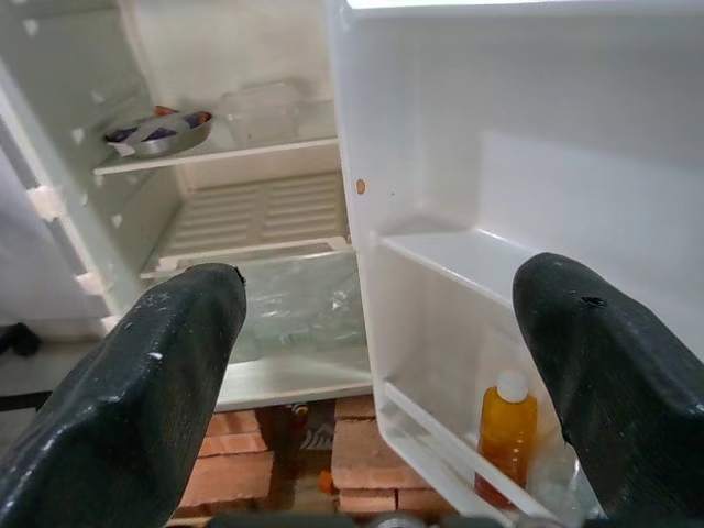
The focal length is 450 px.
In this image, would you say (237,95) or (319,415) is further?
(319,415)

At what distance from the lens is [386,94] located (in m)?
0.38

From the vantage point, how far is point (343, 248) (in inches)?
27.85

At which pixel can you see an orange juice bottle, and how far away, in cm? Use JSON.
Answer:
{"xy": [506, 433], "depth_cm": 45.3}

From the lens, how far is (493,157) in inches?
14.64

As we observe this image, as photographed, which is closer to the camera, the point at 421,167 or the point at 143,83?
the point at 421,167

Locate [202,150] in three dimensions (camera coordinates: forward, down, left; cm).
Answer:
(63.1, -15.7, 21.3)

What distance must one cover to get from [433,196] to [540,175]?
12.0 cm

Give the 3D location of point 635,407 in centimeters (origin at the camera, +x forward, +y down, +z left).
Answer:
(6.4, 2.1, -4.0)

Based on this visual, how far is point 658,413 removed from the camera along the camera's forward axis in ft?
0.20

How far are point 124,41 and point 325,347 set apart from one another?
62.8cm

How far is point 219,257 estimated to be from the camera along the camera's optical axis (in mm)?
710

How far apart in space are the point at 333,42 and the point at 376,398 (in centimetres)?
43.3

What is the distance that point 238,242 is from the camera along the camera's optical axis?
2.398 ft

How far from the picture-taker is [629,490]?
65 mm

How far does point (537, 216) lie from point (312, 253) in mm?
409

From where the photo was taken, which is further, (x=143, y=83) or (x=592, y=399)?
(x=143, y=83)

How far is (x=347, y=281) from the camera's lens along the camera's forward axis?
0.75 meters
